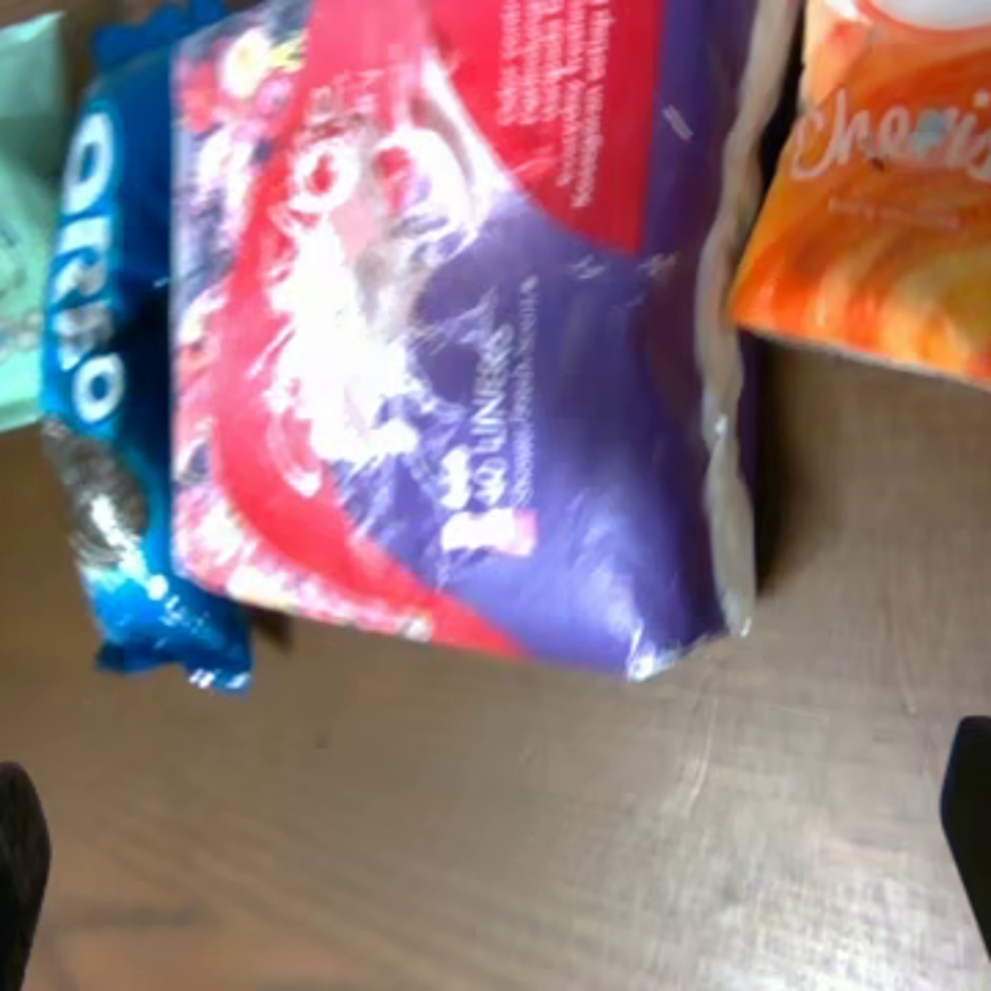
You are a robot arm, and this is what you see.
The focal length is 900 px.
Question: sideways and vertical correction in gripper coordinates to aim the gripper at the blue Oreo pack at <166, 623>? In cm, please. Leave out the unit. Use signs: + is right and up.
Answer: [-8.1, -5.9]

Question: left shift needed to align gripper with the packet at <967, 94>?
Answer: no

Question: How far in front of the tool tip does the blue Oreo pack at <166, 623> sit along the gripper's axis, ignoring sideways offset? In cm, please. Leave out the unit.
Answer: 12.8

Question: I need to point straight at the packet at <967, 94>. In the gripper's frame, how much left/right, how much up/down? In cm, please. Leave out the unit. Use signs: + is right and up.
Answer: [7.3, 7.0]

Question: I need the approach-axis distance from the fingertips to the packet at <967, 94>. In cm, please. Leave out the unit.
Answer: 7.1

